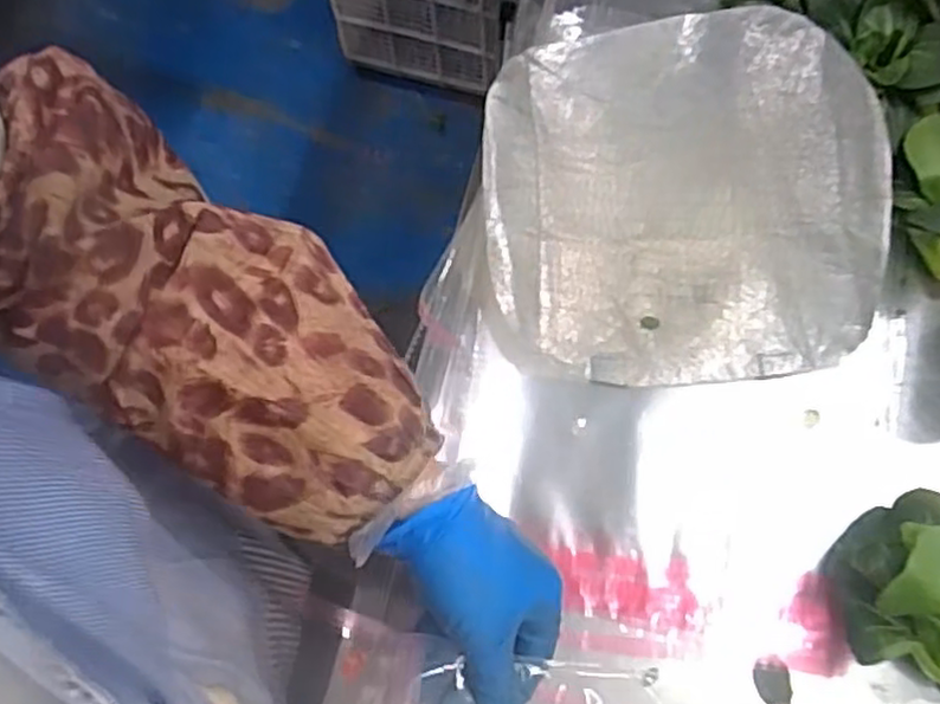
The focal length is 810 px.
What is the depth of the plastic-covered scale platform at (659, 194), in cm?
51.4
